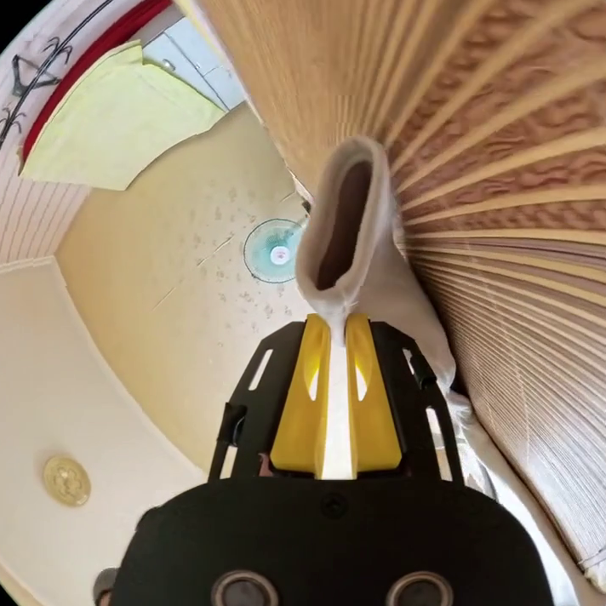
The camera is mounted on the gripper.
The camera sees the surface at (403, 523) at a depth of 3.4cm.
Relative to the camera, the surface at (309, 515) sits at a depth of 3.8cm.
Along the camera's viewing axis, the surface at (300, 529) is 3.6cm out.
